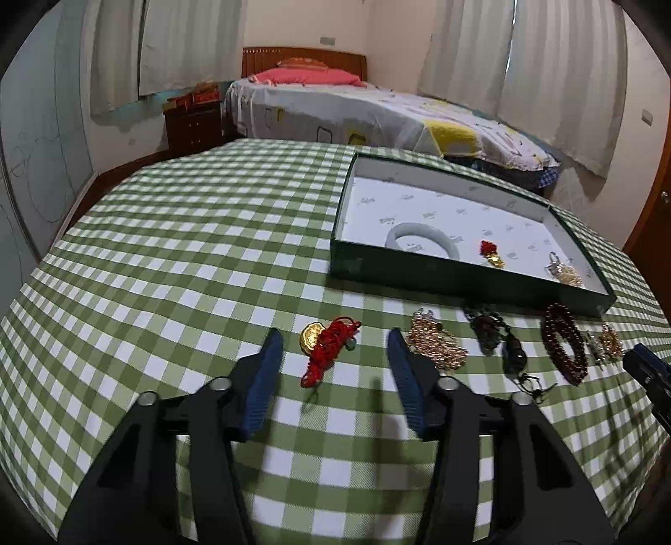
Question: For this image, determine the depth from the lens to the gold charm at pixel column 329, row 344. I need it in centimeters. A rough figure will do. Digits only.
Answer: 14

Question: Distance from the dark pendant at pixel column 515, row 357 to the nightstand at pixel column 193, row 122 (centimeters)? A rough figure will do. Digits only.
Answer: 220

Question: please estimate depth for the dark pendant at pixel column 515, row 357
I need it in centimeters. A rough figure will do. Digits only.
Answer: 14

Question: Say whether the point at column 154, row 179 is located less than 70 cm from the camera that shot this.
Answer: Yes

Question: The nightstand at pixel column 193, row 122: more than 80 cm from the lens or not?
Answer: Yes

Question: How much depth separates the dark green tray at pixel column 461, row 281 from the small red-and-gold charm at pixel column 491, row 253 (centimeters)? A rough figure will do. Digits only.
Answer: 6

